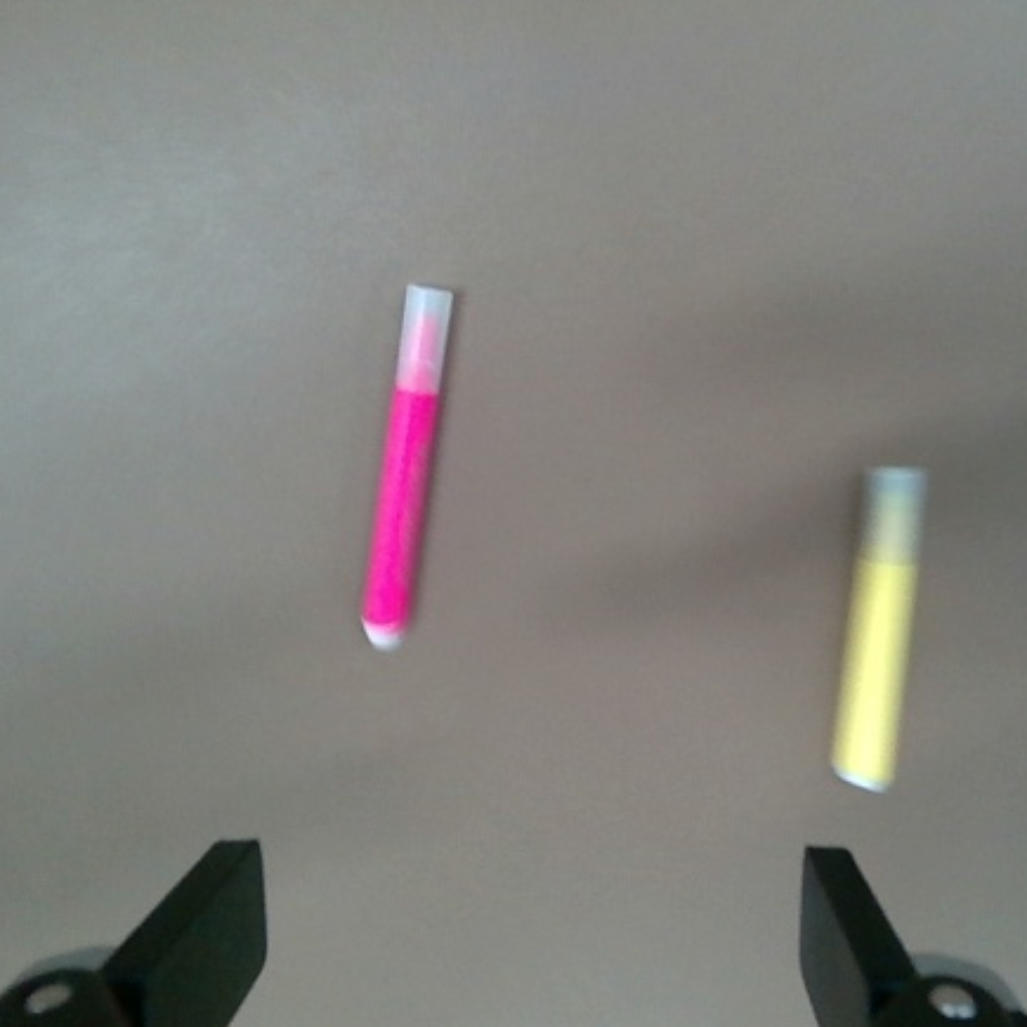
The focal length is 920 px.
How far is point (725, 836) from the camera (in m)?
0.387
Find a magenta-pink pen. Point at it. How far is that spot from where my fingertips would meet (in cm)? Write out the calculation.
Where the fingertips would meet: at (543, 867), depth: about 16.4 cm
Magenta-pink pen: at (426, 305), depth: about 31.8 cm
Forward = object depth - fingertip depth = 31.8 - 16.4 = 15.4 cm
Right of the fingertips: about -5.1 cm
Down from the fingertips: about -14.0 cm
Total distance = sqrt(forward^2 + right^2 + down^2) = sqrt(15.4^2 + (-5.1)^2 + (-14.0)^2) = 21.4 cm
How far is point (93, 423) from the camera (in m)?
0.328
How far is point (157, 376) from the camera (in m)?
0.323
